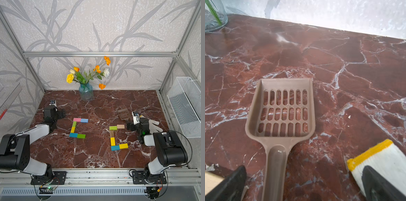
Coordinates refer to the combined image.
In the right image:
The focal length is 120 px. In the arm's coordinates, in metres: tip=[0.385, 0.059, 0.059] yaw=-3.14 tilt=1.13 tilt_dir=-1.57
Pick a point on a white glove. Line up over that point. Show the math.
White glove: at (393, 170)
Spot straight below the gripper: (304, 179)
Gap right in the image ~ 0.102 m
Gap up in the image ~ 0.010 m
Image right, in the arm's axes = (cos(yaw), sin(yaw)) = (cos(-3.14), sin(-3.14)) = (-1.000, -0.002)
Image up, in the arm's axes = (-sin(yaw), cos(yaw)) = (0.002, -1.000)
Move = gap right * image right + gap up * image up = 0.102 * (-1.000, -0.002) + 0.010 * (0.002, -1.000) = (-0.102, -0.010) m
Goal = tip + move = (0.385, 0.059) + (-0.102, -0.010) = (0.283, 0.049) m
Length of the move = sqrt((-0.102)**2 + (-0.010)**2) = 0.102 m
Lined up before moving (within 0.02 m)? 0.102 >= 0.02, so no
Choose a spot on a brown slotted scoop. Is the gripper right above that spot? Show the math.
Brown slotted scoop: at (283, 110)
Spot straight below the gripper: (304, 179)
Gap right in the image ~ -0.034 m
Gap up in the image ~ 0.088 m
Image right, in the arm's axes = (cos(yaw), sin(yaw)) = (cos(-3.14), sin(-3.14)) = (-1.000, -0.002)
Image up, in the arm's axes = (-sin(yaw), cos(yaw)) = (0.002, -1.000)
Move = gap right * image right + gap up * image up = -0.034 * (-1.000, -0.002) + 0.088 * (0.002, -1.000) = (0.034, -0.088) m
Goal = tip + move = (0.385, 0.059) + (0.034, -0.088) = (0.419, -0.029) m
Length of the move = sqrt(0.034**2 + (-0.088)**2) = 0.094 m
Lined up (within 0.02 m)? 0.094 >= 0.02, so no
